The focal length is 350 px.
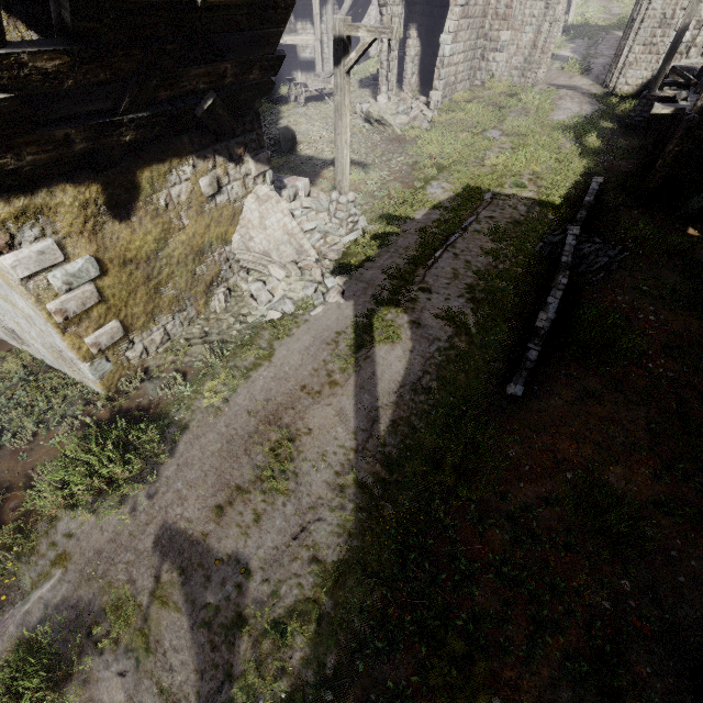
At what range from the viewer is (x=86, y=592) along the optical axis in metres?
4.66

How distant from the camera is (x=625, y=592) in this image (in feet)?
15.0

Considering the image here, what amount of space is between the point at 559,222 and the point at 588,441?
744cm

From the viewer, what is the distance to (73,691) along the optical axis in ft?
12.9

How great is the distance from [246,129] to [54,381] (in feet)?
22.1

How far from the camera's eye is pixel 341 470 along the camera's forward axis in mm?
5676

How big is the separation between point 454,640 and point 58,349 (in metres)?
7.76

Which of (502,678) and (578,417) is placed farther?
(578,417)

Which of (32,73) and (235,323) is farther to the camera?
(235,323)

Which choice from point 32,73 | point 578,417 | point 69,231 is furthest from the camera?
point 578,417

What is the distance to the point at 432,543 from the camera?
5.04 meters

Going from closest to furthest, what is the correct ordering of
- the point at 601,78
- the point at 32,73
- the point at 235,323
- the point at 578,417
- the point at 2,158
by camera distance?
the point at 32,73 < the point at 2,158 < the point at 578,417 < the point at 235,323 < the point at 601,78

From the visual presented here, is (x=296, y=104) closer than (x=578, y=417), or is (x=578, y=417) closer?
(x=578, y=417)

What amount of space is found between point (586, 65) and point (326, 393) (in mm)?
26584

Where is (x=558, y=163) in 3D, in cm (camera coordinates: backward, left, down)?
(-1267, -746, -679)

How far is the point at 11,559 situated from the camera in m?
5.04

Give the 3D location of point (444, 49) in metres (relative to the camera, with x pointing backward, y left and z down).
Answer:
(-15.98, -4.22, -13.71)

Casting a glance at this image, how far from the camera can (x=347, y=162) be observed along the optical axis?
9281 mm

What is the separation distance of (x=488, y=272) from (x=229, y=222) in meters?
6.48

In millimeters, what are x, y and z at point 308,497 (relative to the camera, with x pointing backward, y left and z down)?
(-5414, 668, 2242)

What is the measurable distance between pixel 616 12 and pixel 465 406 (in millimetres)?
43344

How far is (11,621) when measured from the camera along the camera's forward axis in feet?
14.6

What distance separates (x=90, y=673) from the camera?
13.5ft
